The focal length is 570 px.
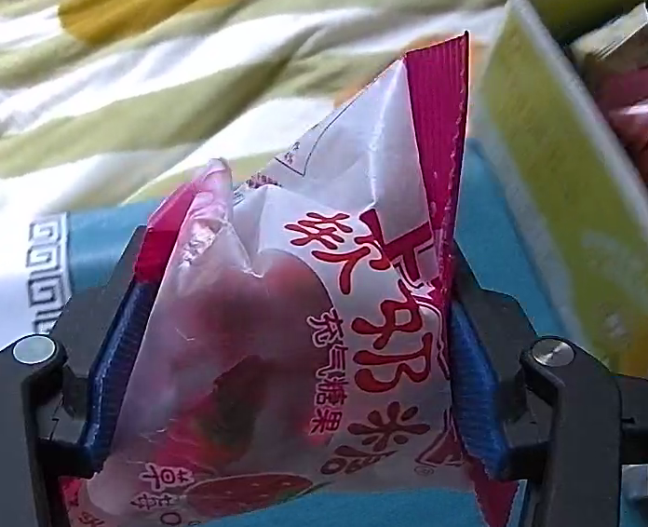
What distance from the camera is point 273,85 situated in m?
0.584

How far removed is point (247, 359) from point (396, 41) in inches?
25.09

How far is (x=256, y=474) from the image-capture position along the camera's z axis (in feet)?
0.296

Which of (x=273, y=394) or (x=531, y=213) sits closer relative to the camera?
(x=273, y=394)

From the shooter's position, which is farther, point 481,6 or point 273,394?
point 481,6

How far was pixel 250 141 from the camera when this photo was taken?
1.778 ft

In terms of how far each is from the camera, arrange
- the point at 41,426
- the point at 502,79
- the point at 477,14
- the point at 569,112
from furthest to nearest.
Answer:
the point at 477,14 → the point at 502,79 → the point at 569,112 → the point at 41,426

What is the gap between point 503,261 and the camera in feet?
1.156

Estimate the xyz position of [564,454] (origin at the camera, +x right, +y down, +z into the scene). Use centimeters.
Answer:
(2.9, 2.5, 6.4)

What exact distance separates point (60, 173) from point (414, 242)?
504mm

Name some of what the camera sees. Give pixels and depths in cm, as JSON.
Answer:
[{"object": "pink strawberry candy bag", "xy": [296, 345], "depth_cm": 8.4}]

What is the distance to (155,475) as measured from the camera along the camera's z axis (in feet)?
0.279

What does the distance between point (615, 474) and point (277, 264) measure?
0.178ft

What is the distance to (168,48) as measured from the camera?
0.578m

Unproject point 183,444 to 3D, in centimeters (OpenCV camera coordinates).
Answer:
(-2.1, 2.9, 8.4)

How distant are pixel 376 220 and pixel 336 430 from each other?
35 mm

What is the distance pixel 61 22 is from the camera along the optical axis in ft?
1.948

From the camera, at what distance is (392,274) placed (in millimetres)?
89
